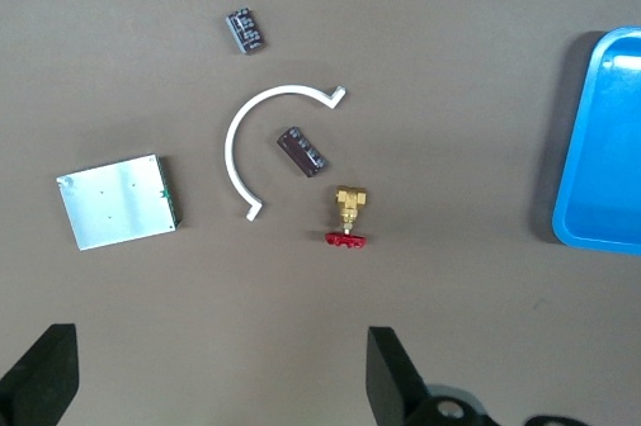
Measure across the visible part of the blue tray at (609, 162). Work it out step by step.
Real span ≈ 25.6 cm
Opposite edges: (604, 36), (604, 250)
Span in the image = 250 - 36 = 214 px
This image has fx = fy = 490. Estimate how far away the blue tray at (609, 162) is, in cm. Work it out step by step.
Distance = focal length × real span / span in the image = 490 × 25.6 / 214 = 58.6 cm
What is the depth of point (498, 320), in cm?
65.4
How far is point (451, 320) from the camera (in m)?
0.657
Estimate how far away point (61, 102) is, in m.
0.627
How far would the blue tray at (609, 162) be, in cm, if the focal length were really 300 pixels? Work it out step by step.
Distance = focal length × real span / span in the image = 300 × 25.6 / 214 = 35.9 cm
